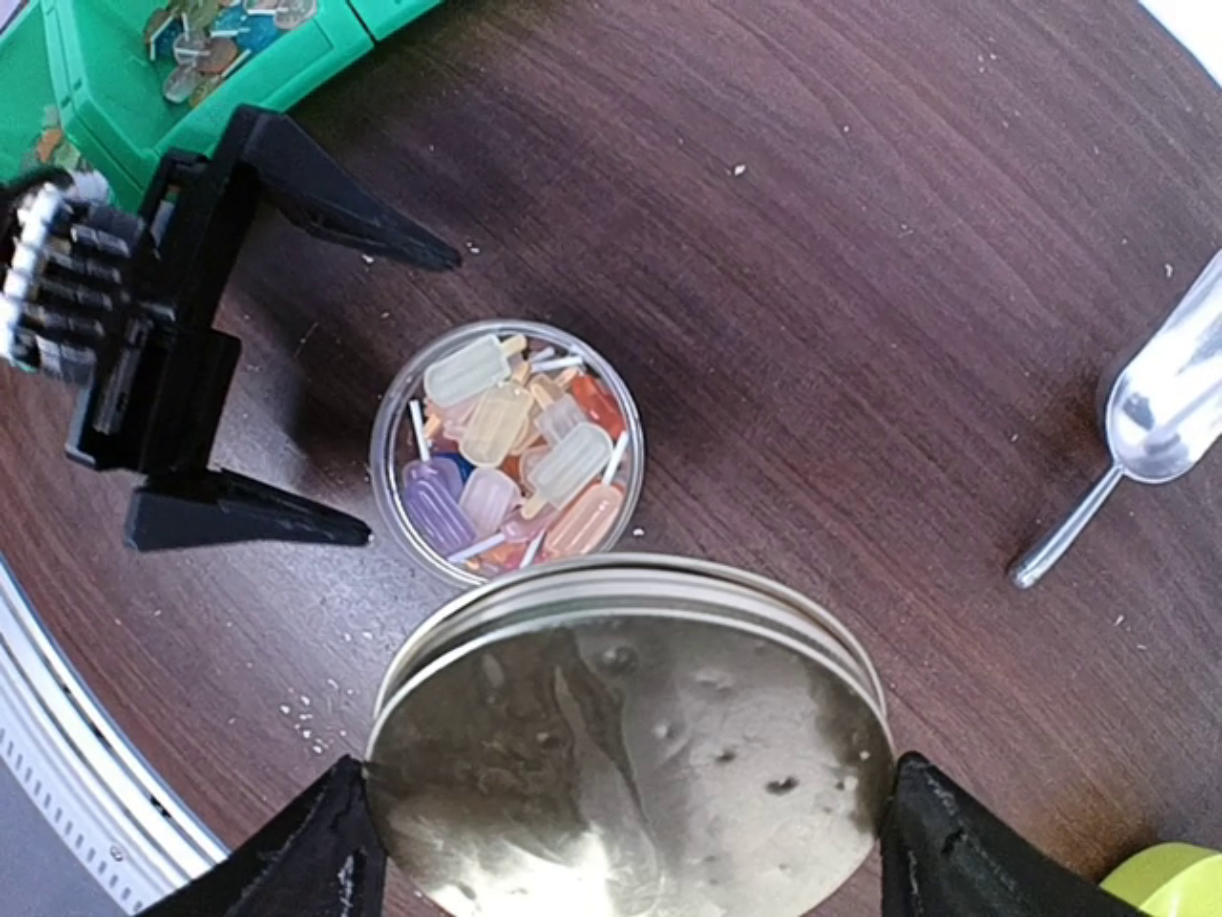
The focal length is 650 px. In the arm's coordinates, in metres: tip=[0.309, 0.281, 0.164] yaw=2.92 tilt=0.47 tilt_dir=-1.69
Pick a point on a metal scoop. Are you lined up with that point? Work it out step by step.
Metal scoop: at (1159, 409)
Spot straight below the gripper: (631, 801)
Gap right in the picture ≈ 0.211 m
Gap up in the picture ≈ 0.074 m
Picture right, in the arm's axes = (cos(yaw), sin(yaw)) = (cos(2.92), sin(2.92)) = (-0.976, 0.220)
Picture up, in the arm's axes = (-sin(yaw), cos(yaw)) = (-0.220, -0.976)
Move = gap right · picture right + gap up · picture up = 0.211 · (-0.976, 0.220) + 0.074 · (-0.220, -0.976) = (-0.222, -0.026) m
New position = tip + move = (0.309, 0.281) + (-0.222, -0.026) = (0.087, 0.255) m
Length of the move = √((-0.222)² + (-0.026)²) = 0.224 m
Lined up (within 0.02 m)? 0.224 ≥ 0.02, so no
